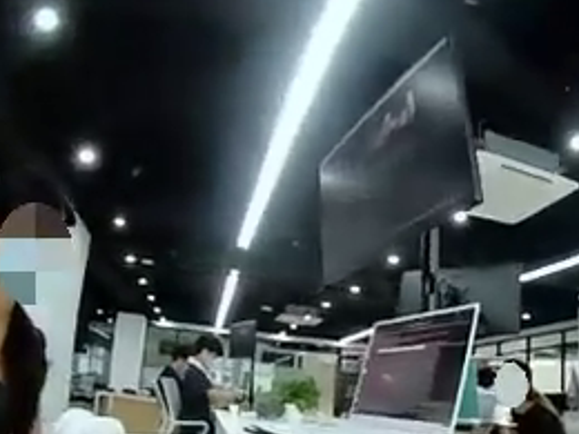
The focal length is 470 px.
At what distance from the camera does the spot at <217, 99> appear? Answer: Around 362 cm
Is it the laptop screen at pixel <415, 368> or the spot at <295, 303> that's closer to the camera? Answer: The laptop screen at pixel <415, 368>
which one is more distant the spot at <103, 190> or the spot at <377, 50> Answer: The spot at <103, 190>
the spot at <3, 390> further than 200 cm from cam Answer: No
Which is nearer to the camera, would you say: the spot at <252, 125> or the spot at <105, 363>? Answer: The spot at <252, 125>
